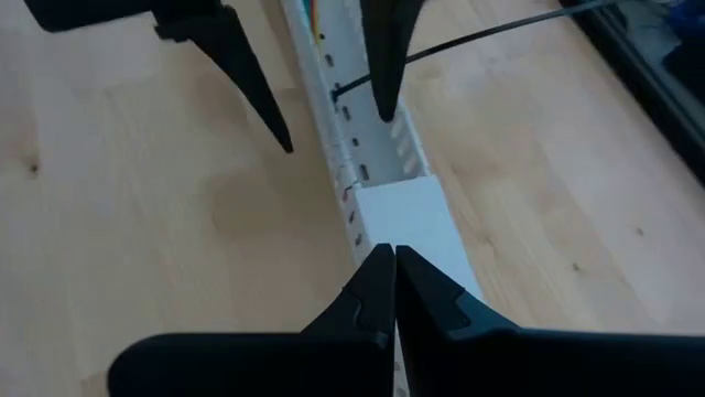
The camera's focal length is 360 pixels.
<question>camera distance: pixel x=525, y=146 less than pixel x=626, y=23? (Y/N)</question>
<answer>Y</answer>
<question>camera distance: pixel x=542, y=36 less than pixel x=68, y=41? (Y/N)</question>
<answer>N</answer>
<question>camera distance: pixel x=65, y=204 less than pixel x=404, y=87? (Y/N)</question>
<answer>Y</answer>
